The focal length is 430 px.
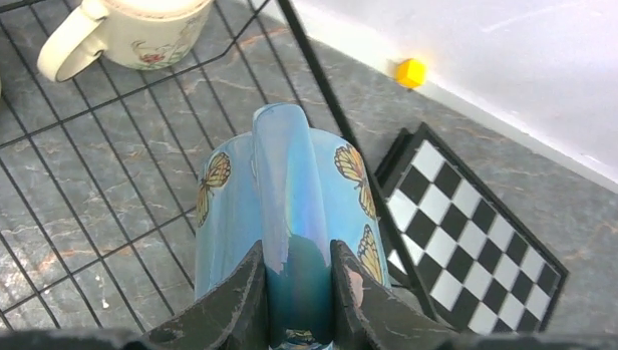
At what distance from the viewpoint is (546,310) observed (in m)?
0.57

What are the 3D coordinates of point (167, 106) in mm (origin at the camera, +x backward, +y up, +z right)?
(-416, 65, -136)

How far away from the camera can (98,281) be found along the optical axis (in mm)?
376

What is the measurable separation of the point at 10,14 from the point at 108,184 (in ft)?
0.53

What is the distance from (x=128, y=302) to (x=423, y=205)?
1.058 ft

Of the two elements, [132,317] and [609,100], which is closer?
[132,317]

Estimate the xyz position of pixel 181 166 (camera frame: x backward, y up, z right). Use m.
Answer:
(-0.414, 0.007, -0.122)

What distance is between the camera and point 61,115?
0.38m

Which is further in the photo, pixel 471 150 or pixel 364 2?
pixel 471 150

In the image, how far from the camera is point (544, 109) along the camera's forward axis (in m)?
0.58

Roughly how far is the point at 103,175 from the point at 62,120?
0.06 metres

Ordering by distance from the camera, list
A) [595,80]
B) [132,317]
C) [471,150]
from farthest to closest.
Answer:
[471,150] > [595,80] > [132,317]

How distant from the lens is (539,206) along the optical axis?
2.080ft

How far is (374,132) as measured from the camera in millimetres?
519

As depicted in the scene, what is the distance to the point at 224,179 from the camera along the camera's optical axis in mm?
188

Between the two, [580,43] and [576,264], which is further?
[576,264]

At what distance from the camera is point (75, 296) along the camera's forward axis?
0.37 m

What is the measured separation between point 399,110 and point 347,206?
391 millimetres

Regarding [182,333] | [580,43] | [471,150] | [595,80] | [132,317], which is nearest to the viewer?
[182,333]

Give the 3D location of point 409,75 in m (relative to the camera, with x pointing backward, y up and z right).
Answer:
(-0.543, 0.123, 0.125)

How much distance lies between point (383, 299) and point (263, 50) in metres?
0.41

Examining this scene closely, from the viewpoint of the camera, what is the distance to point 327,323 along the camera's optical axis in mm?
124

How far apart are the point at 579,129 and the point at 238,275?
64.7 cm
